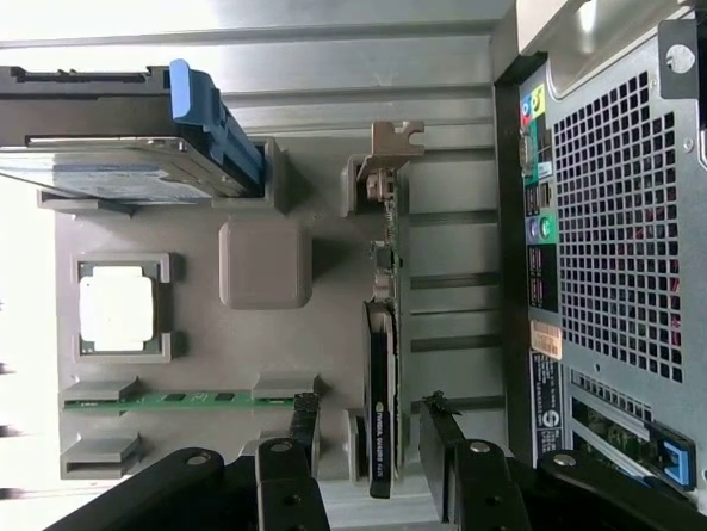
Input: Along the viewing direction, how far away is the gpu at (382, 329)?
Output: 21.7 centimeters.
Input: Depth reading at pixel (380, 493)?
Output: 22.3 centimeters.
Input: Say the depth of the silver bracket at (394, 146).
Output: 17.0 centimeters.
Input: Guess how far pixel (427, 17) is from the lens.
Output: 29.4 centimeters.
Input: between pixel (607, 98) and pixel (682, 109) which is further from camera
Output: Pixel (607, 98).
Input: Say which is more distant from the camera: pixel (688, 382) or pixel (471, 242).
Output: Pixel (471, 242).
